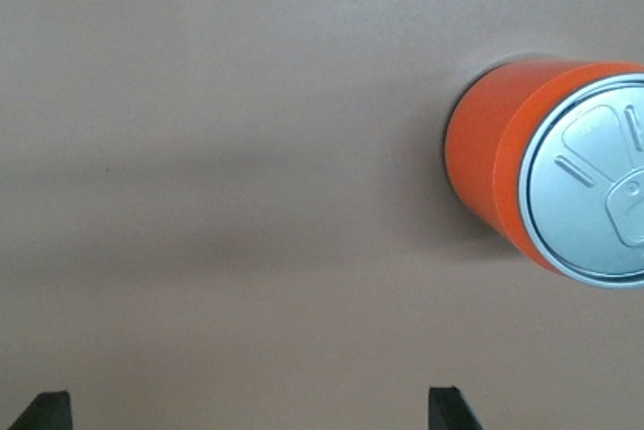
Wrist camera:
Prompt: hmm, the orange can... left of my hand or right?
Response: right

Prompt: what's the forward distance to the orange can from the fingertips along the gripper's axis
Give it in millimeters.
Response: 282 millimeters

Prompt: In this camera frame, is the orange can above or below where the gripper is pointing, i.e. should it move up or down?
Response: up

